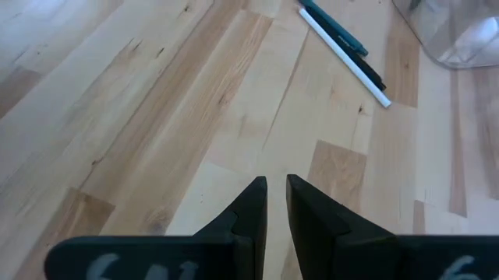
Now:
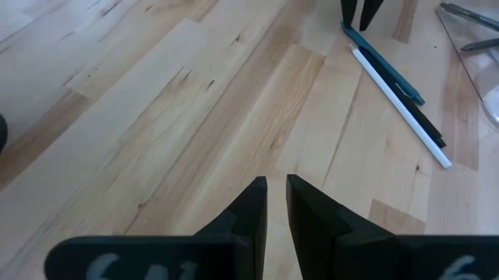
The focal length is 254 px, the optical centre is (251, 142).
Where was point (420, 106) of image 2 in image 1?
[364, 57]
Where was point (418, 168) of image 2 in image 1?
[360, 110]
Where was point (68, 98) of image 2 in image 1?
[18, 74]
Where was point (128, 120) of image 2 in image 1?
[80, 90]
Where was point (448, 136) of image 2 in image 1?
[390, 80]
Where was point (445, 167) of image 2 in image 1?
[386, 107]
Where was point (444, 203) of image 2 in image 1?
[385, 138]
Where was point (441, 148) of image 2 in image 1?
[383, 90]
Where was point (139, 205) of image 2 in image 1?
[94, 162]
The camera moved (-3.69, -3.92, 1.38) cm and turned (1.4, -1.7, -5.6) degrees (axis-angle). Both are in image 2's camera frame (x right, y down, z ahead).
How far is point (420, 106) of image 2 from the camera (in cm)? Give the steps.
Same point in image 1: (364, 57)
Lens distortion: small
With the camera's turn undone = (364, 57) rotated by (-1.4, 1.7, 5.6) degrees = (380, 75)
Parallax in x = 380 - 420 = -40 px
Pixels from centre = 380 - 251 = 129 px
Depth = (focal length * move right - pixels from centre * move ahead) / parallax = (254 * (-3.69) - 129 * 1.38) / (-40) = (-937.26 - 178.02) / (-40) = -1115.28 / (-40) = 27.9 cm
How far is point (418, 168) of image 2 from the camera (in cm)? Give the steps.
Same point in image 1: (360, 110)
Lens distortion: small
With the camera's turn undone = (360, 110) rotated by (-1.4, 1.7, 5.6) degrees = (371, 127)
Parallax in x = 371 - 418 = -47 px
Pixels from centre = 371 - 251 = 120 px
Depth = (focal length * move right - pixels from centre * move ahead) / parallax = (254 * (-3.69) - 120 * 1.38) / (-47) = (-937.26 - 165.6) / (-47) = -1102.86 / (-47) = 23.5 cm
